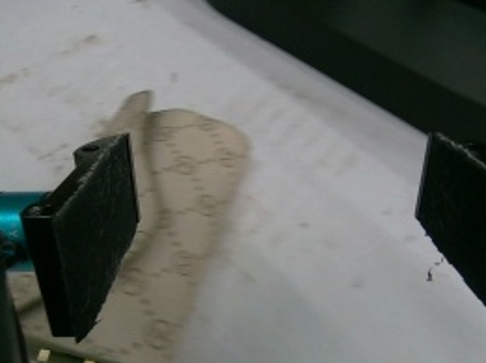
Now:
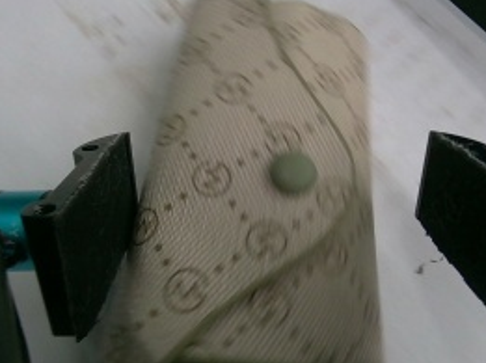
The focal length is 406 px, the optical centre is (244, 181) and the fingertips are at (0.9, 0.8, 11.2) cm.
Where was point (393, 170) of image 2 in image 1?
[276, 216]
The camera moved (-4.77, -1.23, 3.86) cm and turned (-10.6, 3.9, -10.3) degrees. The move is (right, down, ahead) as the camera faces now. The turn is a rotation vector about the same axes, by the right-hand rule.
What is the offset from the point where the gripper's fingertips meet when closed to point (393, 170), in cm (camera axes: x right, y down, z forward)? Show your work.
In image 1: (276, 216)
Lens distortion: small
Without the rotation = (276, 216) rotated by (10.6, -3.9, 10.3) degrees = (248, 144)
Shift in x = 248 − 393 = -145 px
Pixels from centre = 248 − 244 = 4 px
Depth = (focal length × move right − pixels from centre × move ahead) ÷ shift = (406 × (-4.77) − 4 × 3.86) ÷ (-145) = (-1936.62 − 15.44) ÷ (-145) = -1952.06 ÷ (-145) = 13.5 cm
Right of the camera = (x − centre x) × depth ÷ focal length = (393 − 244) × 13.5 ÷ 406 = 5.0 cm
Down from the camera = (y − centre y) × depth ÷ focal length = (170 − 181) × 13.5 ÷ 406 = -0.4 cm
From the fingertips = (right, down, depth) − fingertips = (5.0, -0.4, 13.5) − (0.9, 0.8, 11.2) = (4.1, -1.2, 2.3) cm
Would the fingertips close on that exact spot? no
